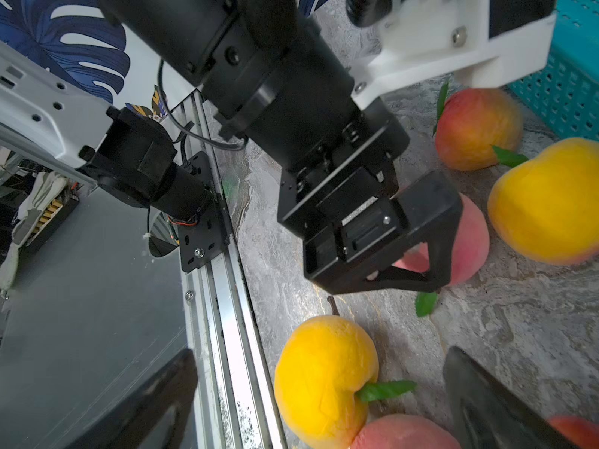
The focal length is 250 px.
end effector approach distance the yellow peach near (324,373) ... 0.041 m
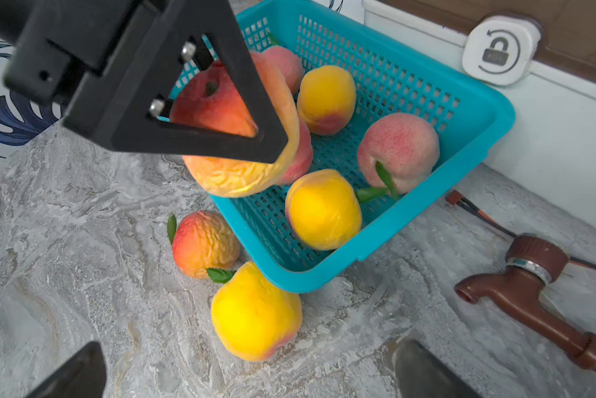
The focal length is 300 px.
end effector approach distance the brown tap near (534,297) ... 0.127 m
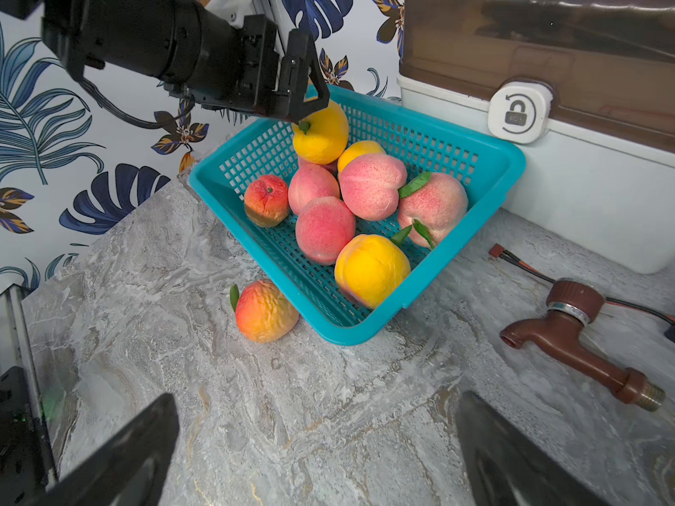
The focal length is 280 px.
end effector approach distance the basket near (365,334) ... 0.106 m
